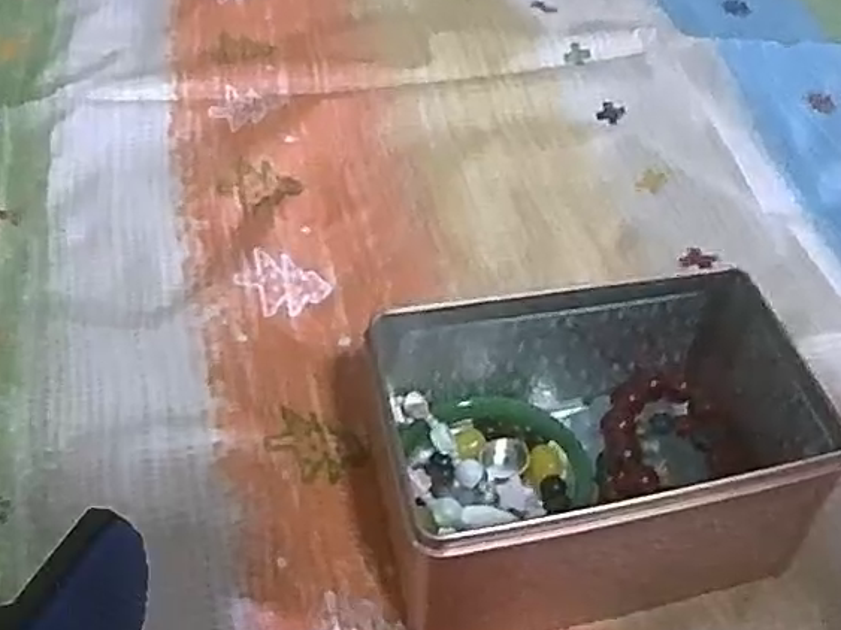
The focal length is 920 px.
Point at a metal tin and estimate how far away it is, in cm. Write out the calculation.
Pixel: (559, 350)
Edge pixels: (582, 289), (642, 607)
Size in pixels = √((642 - 582)² + (607 - 289)²) = 324 px
Real size ≈ 11.1 cm
Depth = focal length · real size / size in pixels = 920 · 11.1 / 324 = 31.5 cm
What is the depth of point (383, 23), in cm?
53.9
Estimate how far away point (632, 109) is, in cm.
50.0
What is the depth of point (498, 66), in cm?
51.4
